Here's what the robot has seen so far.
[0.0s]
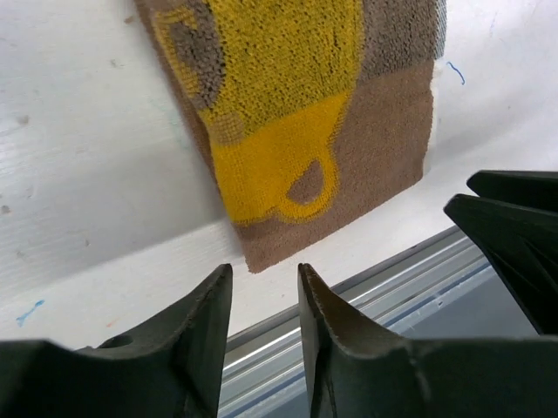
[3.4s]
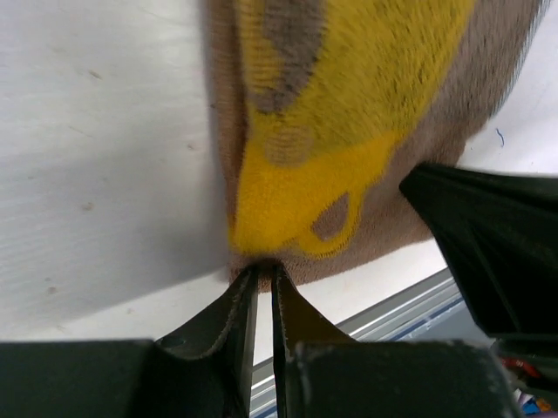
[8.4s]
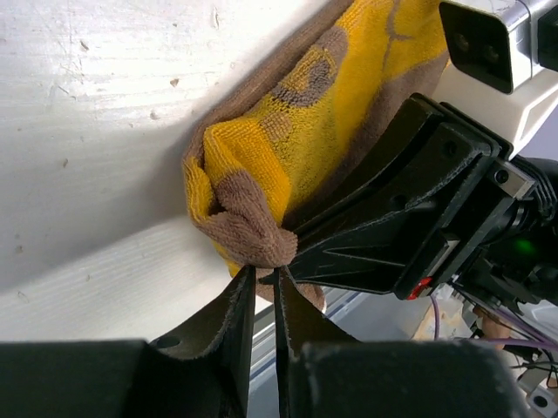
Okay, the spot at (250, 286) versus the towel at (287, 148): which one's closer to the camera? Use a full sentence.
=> When the spot at (250, 286) and the towel at (287, 148) are compared by distance to the camera, the closer is the spot at (250, 286).
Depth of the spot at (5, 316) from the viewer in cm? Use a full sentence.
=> From the lens, the spot at (5, 316) is about 13.1 centimetres away.
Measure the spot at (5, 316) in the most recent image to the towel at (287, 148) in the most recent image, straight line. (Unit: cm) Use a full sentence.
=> The direct distance between the spot at (5, 316) in the most recent image and the towel at (287, 148) in the most recent image works out to 13.7 centimetres.
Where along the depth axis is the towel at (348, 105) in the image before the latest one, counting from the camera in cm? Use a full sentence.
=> The distance from the camera to the towel at (348, 105) in the image before the latest one is 11.1 centimetres.
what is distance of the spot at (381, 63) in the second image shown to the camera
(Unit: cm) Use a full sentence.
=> The z-distance from the camera to the spot at (381, 63) in the second image shown is 10.8 centimetres.
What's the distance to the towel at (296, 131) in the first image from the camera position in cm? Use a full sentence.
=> Relative to the camera, the towel at (296, 131) in the first image sits at a depth of 14.7 centimetres.
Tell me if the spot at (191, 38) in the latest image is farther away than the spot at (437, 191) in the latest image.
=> No.
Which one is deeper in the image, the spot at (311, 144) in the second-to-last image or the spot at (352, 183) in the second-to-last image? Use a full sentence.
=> Comparing the spot at (311, 144) in the second-to-last image and the spot at (352, 183) in the second-to-last image, the more distant object is the spot at (352, 183) in the second-to-last image.
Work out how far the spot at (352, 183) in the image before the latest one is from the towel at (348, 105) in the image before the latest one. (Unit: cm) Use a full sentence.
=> In the real scene, the spot at (352, 183) in the image before the latest one and the towel at (348, 105) in the image before the latest one are separated by 3.6 centimetres, point to point.
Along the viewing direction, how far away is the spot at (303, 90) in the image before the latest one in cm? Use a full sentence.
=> Seen from the camera, the spot at (303, 90) in the image before the latest one lies at a depth of 10.0 centimetres.
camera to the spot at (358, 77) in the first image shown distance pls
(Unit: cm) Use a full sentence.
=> The spot at (358, 77) in the first image shown sits 15.0 centimetres from the camera.
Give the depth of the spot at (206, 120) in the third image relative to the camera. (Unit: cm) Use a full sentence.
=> The spot at (206, 120) in the third image lies at roughly 14.8 centimetres from the camera.
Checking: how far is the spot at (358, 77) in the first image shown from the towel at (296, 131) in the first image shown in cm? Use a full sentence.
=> The towel at (296, 131) in the first image shown lies at a distance from the spot at (358, 77) in the first image shown of about 3.7 centimetres.
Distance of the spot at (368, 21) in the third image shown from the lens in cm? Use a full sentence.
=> Measured from the camera, the spot at (368, 21) in the third image shown is 16.8 centimetres away.
